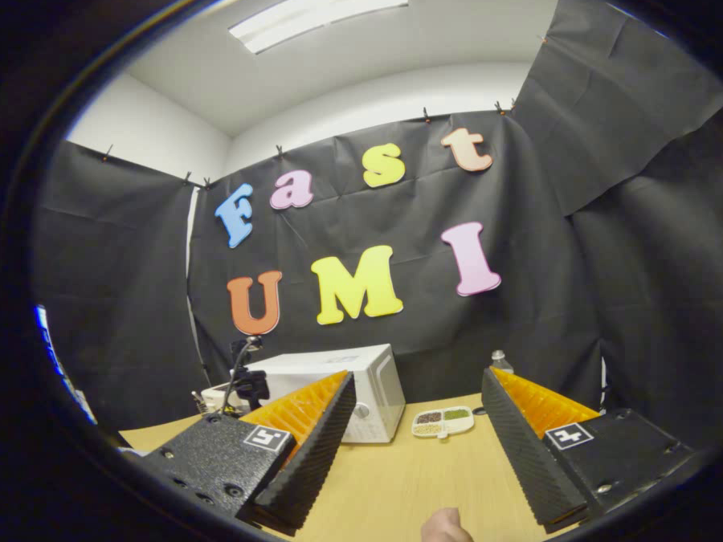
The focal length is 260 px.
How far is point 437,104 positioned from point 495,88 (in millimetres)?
523

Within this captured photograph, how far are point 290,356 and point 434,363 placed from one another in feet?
1.732

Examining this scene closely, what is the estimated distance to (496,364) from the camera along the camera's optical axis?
0.497m

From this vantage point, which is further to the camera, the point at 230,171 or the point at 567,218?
the point at 230,171

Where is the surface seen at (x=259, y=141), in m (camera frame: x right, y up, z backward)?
(-0.917, 1.205, -1.785)

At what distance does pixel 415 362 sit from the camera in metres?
0.851

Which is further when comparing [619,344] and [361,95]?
[361,95]

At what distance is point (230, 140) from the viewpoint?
6.541 ft

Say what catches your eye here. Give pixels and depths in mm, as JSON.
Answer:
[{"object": "food tray", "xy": [441, 421], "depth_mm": 542}, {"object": "microwave", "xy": [380, 396], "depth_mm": 541}]

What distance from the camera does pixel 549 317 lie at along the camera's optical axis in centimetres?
71.6

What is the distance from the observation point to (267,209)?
3.861 feet

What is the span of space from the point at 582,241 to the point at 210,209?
1711 millimetres

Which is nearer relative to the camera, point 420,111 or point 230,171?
point 420,111

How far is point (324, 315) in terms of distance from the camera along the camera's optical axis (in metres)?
1.016

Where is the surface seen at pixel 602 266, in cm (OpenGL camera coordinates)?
(78.6, 1.6, -57.1)

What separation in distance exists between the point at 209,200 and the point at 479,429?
1603 mm

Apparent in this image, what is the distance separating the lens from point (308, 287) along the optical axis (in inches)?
41.50

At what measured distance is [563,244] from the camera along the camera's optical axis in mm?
724
